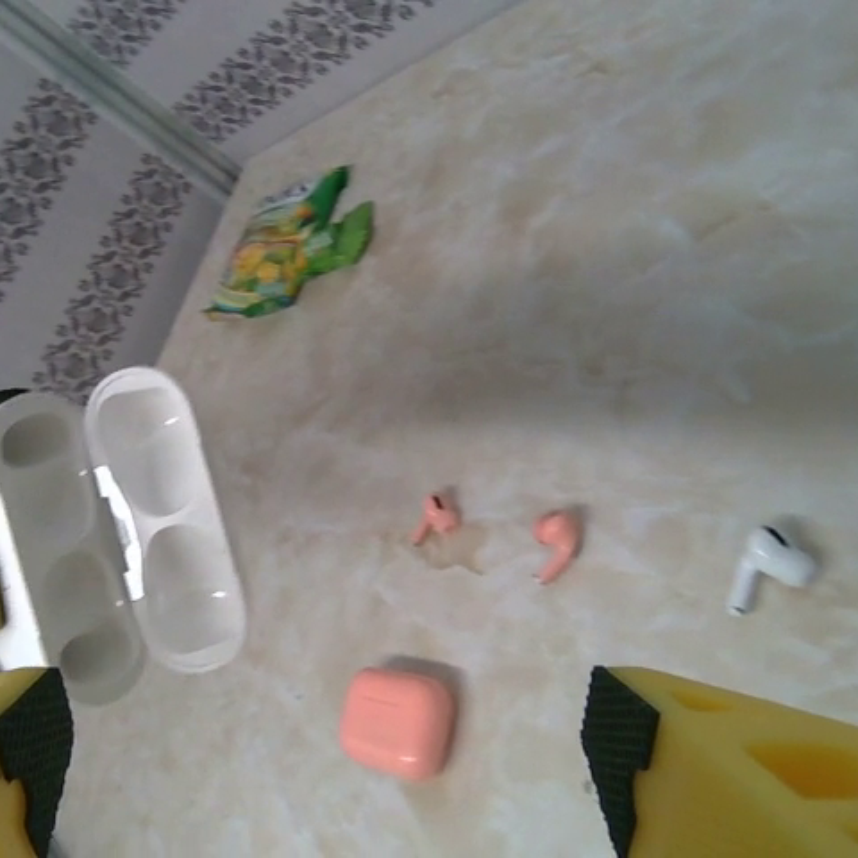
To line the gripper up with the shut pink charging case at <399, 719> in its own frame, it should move 3.3cm right and 17.7cm down.
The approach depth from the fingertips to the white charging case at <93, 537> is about 4.1cm.
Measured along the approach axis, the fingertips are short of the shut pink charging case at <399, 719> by 15.8cm.
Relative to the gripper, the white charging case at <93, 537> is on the left.
